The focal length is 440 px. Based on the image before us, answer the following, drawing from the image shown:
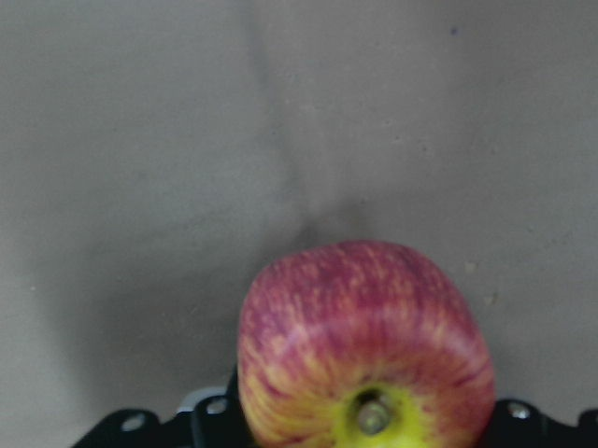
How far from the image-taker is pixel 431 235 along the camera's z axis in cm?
14.8

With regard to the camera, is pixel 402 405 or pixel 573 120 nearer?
pixel 402 405

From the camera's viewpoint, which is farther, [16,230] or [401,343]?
[16,230]

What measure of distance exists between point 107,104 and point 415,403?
13.0cm

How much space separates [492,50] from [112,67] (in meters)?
0.121

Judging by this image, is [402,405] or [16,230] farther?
[16,230]

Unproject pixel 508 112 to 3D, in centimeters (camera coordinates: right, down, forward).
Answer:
(6.4, -3.5, 13.9)

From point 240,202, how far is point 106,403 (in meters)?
0.096

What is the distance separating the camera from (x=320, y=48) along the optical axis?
0.451 ft

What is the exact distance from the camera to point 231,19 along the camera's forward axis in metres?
0.137

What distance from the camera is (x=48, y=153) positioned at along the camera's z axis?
14.9cm

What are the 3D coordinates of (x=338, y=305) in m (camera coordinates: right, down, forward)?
(0.007, 0.019, 0.099)

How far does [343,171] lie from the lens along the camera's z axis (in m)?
0.145

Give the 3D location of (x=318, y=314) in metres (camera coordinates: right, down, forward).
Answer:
(0.003, 0.020, 0.099)

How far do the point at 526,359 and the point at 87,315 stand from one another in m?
0.161

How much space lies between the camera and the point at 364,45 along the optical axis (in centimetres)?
13.7

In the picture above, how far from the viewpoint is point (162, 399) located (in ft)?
0.546

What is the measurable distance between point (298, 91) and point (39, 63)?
0.085 m

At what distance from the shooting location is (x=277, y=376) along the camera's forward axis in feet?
0.321

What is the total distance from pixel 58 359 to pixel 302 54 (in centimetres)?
14.3

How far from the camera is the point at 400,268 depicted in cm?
10.8
